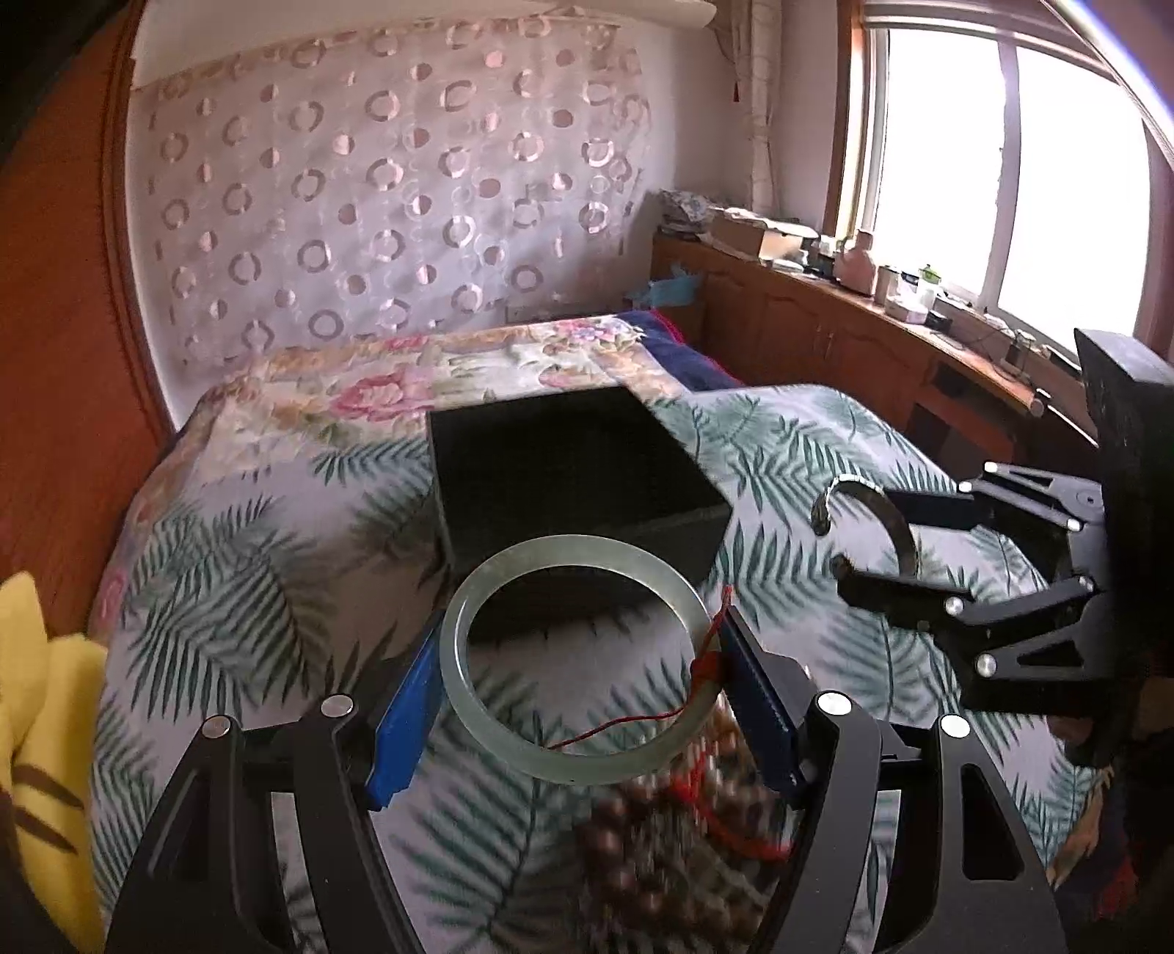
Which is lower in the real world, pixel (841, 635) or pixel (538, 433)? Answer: Pixel (841, 635) is lower.
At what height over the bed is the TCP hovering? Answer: The tips are 74 mm up.
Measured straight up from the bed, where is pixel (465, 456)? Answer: Its height is 28 mm.
